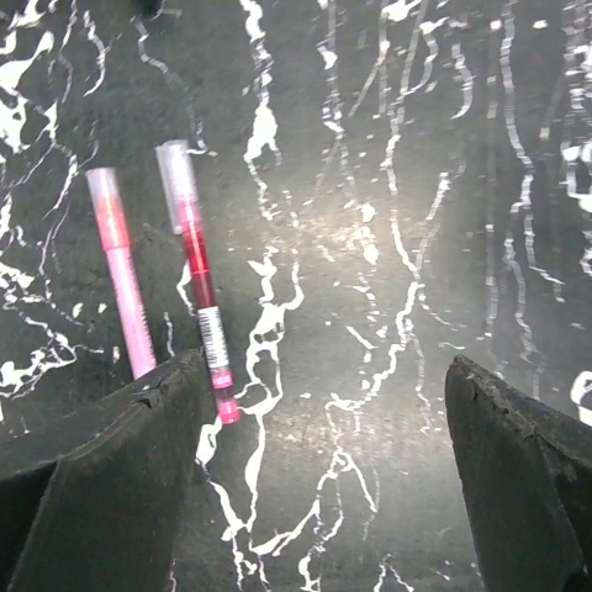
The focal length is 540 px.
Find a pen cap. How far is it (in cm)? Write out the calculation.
Location: (104, 185)
Edge pixels: (99, 168), (118, 247)
Apparent span = sqrt((118 - 99)^2 + (247 - 168)^2) = 81 px
Physical span: about 3.9 cm
Distance from the camera = focal length * physical span / apparent span = 540 * 3.9 / 81 = 26.0 cm
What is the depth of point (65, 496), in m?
0.071
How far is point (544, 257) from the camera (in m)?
0.301
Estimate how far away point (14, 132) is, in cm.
25.3
